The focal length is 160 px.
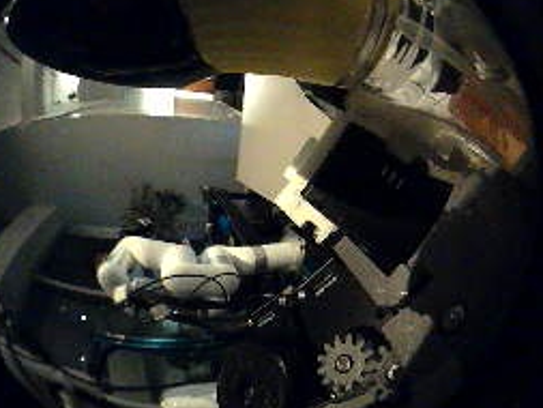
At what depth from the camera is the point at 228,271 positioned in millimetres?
406

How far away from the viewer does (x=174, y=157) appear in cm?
178.2

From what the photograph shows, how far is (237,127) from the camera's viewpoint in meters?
1.949

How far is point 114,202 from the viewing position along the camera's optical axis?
1.674m

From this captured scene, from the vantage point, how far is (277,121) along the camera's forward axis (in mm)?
632

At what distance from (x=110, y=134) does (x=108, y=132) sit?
0.041m

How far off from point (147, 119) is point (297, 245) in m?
2.064

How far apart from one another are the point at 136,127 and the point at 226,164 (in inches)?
50.33

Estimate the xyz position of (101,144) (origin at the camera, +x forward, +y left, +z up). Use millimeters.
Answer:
(1242, 2071, 689)

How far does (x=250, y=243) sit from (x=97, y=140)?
2.279 metres

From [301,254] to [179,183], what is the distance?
200.3cm

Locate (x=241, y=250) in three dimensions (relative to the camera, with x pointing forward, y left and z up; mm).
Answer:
(517, 93, -151)

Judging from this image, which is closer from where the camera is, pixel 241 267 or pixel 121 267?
pixel 121 267

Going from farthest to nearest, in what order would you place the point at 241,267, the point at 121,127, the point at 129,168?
1. the point at 129,168
2. the point at 121,127
3. the point at 241,267

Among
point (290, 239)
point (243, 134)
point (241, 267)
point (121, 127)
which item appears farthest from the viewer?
point (121, 127)

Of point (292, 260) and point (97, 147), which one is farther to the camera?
point (97, 147)

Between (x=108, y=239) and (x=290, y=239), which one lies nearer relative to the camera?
(x=290, y=239)

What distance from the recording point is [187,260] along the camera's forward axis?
14.85 inches

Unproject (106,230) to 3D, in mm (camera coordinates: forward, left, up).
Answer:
(1787, 2603, -530)

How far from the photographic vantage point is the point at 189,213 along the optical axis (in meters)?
2.281

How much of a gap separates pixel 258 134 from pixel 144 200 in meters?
2.026

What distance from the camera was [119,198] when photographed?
1.682 m

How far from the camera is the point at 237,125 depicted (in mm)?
1937
